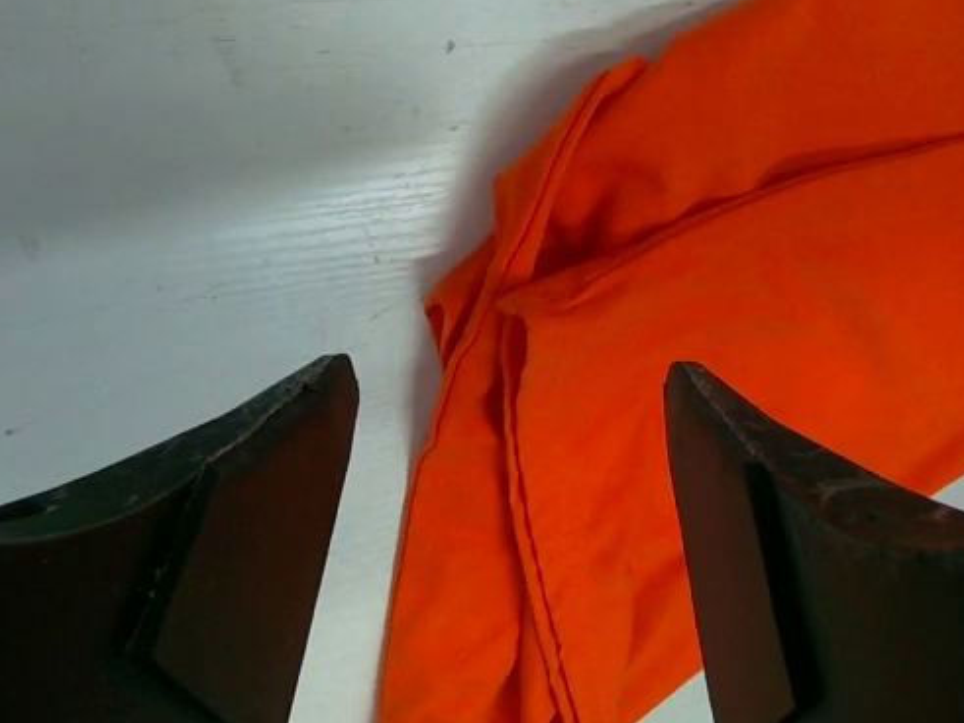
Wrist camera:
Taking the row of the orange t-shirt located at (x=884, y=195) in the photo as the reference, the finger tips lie below it.
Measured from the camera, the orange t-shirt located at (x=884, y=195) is 26.8 cm away.
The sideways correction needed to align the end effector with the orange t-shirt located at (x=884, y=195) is 12.6 cm right.
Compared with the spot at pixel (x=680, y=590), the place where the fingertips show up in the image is higher.
